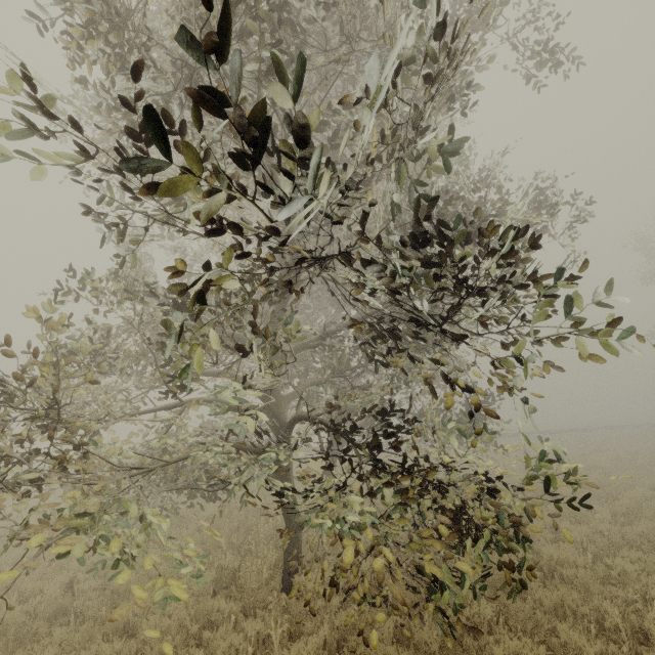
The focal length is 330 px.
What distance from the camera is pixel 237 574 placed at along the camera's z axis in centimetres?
655

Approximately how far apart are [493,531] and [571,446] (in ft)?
91.8

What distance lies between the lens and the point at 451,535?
11.0 feet

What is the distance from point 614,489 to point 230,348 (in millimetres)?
14359

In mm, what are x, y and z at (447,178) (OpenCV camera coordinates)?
(3026, -3748, 8242)

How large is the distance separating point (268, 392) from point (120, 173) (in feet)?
19.9

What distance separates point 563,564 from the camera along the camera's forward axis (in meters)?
7.13

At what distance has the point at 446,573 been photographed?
12.3 ft

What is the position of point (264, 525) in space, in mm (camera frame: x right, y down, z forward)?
(-1800, 5664, 9367)

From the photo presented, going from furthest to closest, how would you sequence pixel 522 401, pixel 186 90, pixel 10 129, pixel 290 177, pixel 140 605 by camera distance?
1. pixel 140 605
2. pixel 522 401
3. pixel 10 129
4. pixel 290 177
5. pixel 186 90

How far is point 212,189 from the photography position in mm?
1558

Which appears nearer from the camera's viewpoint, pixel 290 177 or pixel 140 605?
pixel 290 177

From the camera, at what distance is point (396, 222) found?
5.95m

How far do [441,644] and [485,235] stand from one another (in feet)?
19.4

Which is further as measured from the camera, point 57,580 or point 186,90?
point 57,580

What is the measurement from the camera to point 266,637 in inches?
205

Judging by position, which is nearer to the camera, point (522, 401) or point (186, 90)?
point (186, 90)

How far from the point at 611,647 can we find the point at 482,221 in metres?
6.40

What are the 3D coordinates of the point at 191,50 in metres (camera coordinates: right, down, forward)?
(-0.42, -0.85, 1.01)

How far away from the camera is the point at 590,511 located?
35.6 ft

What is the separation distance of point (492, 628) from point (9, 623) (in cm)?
817

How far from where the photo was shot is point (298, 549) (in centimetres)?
683

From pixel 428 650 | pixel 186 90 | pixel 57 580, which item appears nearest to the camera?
pixel 186 90
